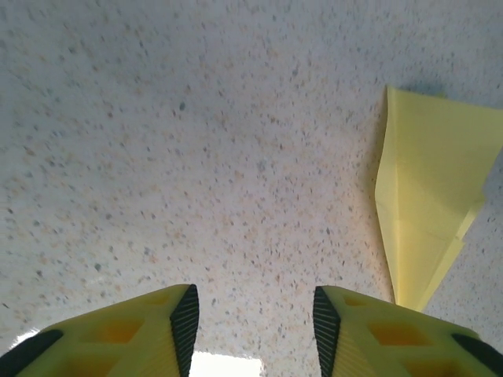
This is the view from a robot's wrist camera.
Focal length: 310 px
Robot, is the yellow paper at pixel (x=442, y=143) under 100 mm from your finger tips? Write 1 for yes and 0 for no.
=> 0
